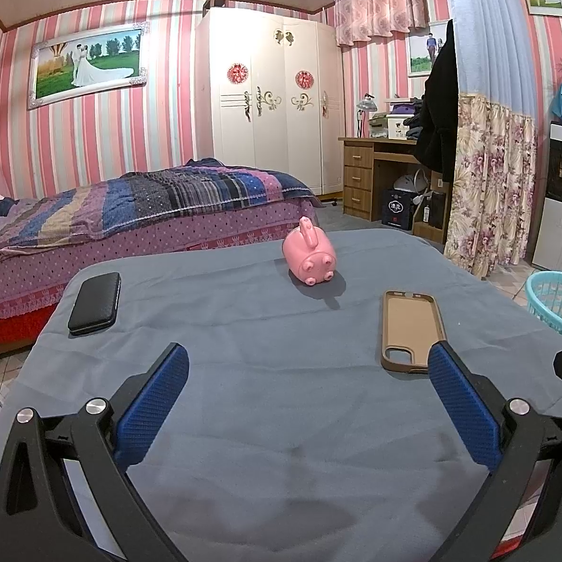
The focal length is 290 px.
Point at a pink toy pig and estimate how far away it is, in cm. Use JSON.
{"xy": [309, 255], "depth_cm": 42.5}
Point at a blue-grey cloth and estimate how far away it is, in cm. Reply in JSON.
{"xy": [259, 389], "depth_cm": 25.9}
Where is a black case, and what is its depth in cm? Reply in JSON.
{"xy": [96, 303], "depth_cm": 36.1}
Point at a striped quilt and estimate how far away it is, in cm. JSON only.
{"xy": [141, 213], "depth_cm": 106.0}
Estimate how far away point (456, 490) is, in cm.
14.7
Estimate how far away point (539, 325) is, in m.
0.312
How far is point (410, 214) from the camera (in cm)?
226.7
